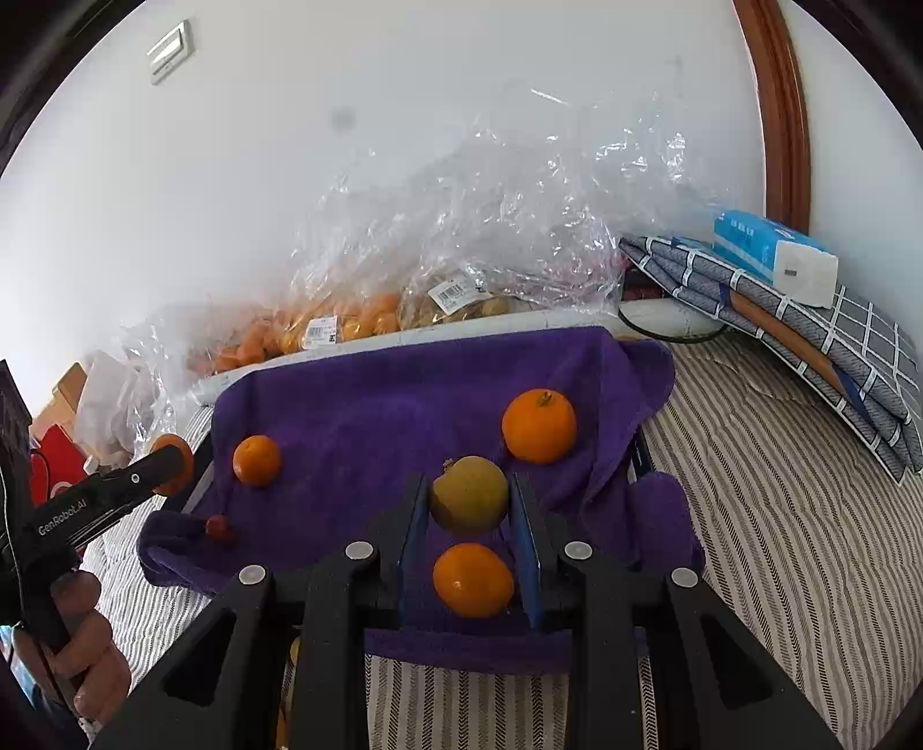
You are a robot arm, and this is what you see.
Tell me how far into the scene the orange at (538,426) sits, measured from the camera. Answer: I'd say 187 mm.
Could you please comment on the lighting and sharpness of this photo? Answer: The scene is lit well enough to make out the main objects, though the image looks a little soft.
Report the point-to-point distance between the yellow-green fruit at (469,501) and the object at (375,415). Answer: Best guess: 177 mm.
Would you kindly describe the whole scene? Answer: A gripper reaches over a purple cloth laid on a striped surface, with several round fruits around it. Behind the cloth are clear plastic bags, some with orange fruit inside, against a pale wall. A hand holds another gripping device on the left, and a folded checked cloth with a blue and white pack on top lies on the right.
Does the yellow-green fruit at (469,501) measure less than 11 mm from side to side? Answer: no
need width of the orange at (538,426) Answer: Somewhere near 43 mm.
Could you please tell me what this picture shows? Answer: It shows a dark gripper with a yellow-green fruit between its jaws, above a purple cloth with orange fruits on it.
